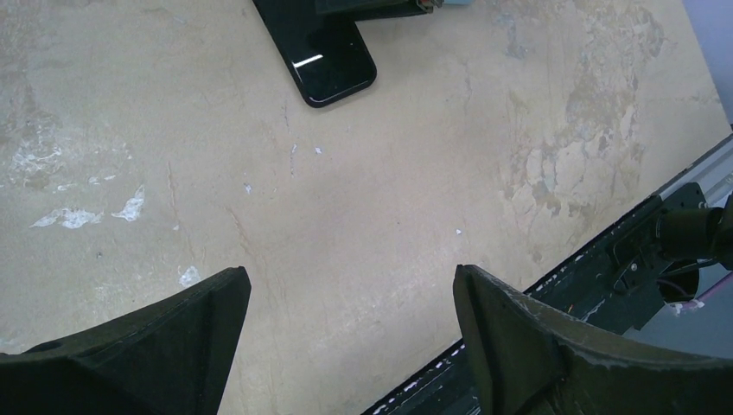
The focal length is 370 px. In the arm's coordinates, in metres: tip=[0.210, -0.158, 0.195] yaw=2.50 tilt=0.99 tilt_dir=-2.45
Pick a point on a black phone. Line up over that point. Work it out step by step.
Black phone: pixel (319, 42)
Spot straight below the gripper: (290, 264)
Gap right in the image: about 0.018 m
Gap up in the image: about 0.200 m
Image right, in the arm's axes = (cos(yaw), sin(yaw)) = (cos(2.50), sin(2.50)) = (-0.801, 0.598)
Image up, in the arm's axes = (-sin(yaw), cos(yaw)) = (-0.598, -0.801)
Move = gap right * image right + gap up * image up = 0.018 * (-0.801, 0.598) + 0.200 * (-0.598, -0.801) = (-0.134, -0.149) m
New position = tip + move = (0.210, -0.158) + (-0.134, -0.149) = (0.076, -0.307) m
Length of the move = sqrt((-0.134)^2 + (-0.149)^2) = 0.200 m
Lined up before the move (within 0.02 m)? 0.200 >= 0.02, so no
